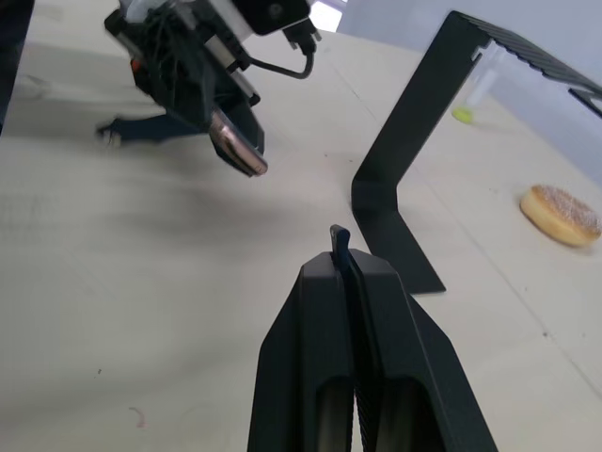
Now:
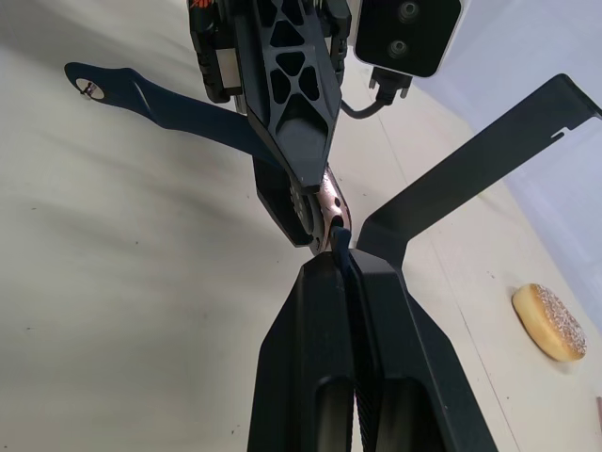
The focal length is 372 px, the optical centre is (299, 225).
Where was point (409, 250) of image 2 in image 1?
[400, 193]
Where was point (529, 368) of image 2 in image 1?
[546, 260]
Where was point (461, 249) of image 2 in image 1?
[457, 177]
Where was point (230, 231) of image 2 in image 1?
[241, 225]
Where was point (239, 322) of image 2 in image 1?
[267, 288]
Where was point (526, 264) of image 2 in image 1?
[531, 170]
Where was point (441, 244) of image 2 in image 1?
[435, 179]
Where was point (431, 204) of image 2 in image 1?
[400, 149]
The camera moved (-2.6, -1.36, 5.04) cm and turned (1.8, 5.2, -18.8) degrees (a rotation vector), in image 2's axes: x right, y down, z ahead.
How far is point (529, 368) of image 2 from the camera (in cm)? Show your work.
Match in image 1: (546, 260)
Lens distortion: small
With the camera's turn undone = (546, 260) rotated by (-1.8, -5.2, 18.8) degrees = (477, 339)
Shift in x = 477 − 529 = -52 px
Pixels from centre = 477 − 299 = 178 px
Depth = (focal length × move right − pixels from centre × move ahead) ÷ shift = (372 × (-2.6) − 178 × 5.04) ÷ (-52) = (-967.2 − 897.12) ÷ (-52) = -1864.32 ÷ (-52) = 35.9 cm
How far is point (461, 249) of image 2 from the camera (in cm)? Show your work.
Match in image 1: (457, 177)
Lens distortion: small
With the camera's turn undone = (457, 177) rotated by (-1.8, -5.2, 18.8) degrees = (424, 236)
Shift in x = 424 − 461 = -37 px
Pixels from centre = 424 − 299 = 125 px
Depth = (focal length × move right − pixels from centre × move ahead) ÷ shift = (372 × (-2.6) − 125 × 5.04) ÷ (-37) = (-967.2 − 630) ÷ (-37) = -1597.2 ÷ (-37) = 43.2 cm
